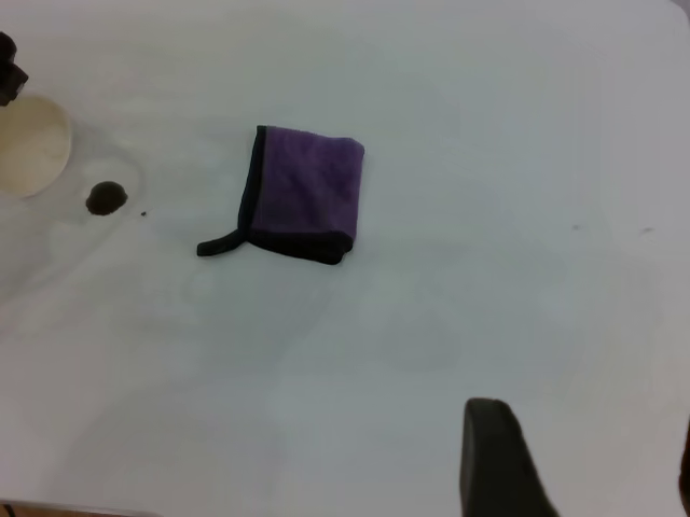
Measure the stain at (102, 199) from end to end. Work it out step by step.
Real size ≈ 3.3 cm
Edge pixels: (89, 208), (121, 187)
Apparent size = √((121 - 89)² + (208 - 187)²) = 38 px
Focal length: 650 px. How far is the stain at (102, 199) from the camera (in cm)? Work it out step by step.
Distance = focal length · real size / apparent size = 650 · 3.3 / 38 = 56.4 cm
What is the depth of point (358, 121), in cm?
61.9
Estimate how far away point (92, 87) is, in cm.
64.7
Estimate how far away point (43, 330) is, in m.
0.519
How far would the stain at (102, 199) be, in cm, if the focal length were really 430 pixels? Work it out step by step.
Distance = focal length · real size / apparent size = 430 · 3.3 / 38 = 37.3 cm
